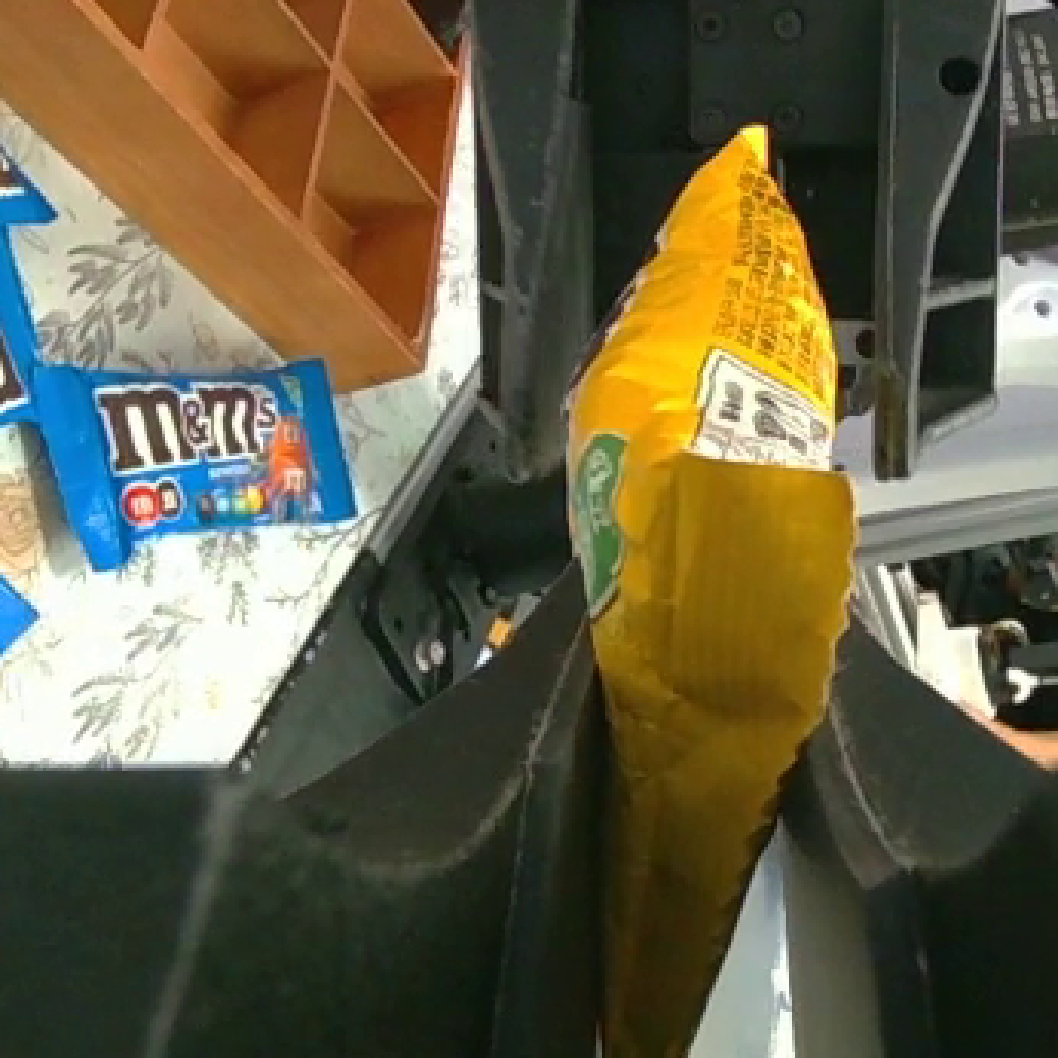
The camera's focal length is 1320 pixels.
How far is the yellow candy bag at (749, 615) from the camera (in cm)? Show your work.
Physical size ≈ 1.9 cm
Endpoints: (595, 625), (842, 609)
Size in the image = √((842 - 595)² + (625 - 609)²) = 248 px
Distance from the camera = focal length × physical size / size in the image = 1320 × 1.9 / 248 = 10.1 cm
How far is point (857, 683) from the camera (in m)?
0.099
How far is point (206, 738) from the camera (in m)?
0.437
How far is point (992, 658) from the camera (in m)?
1.587
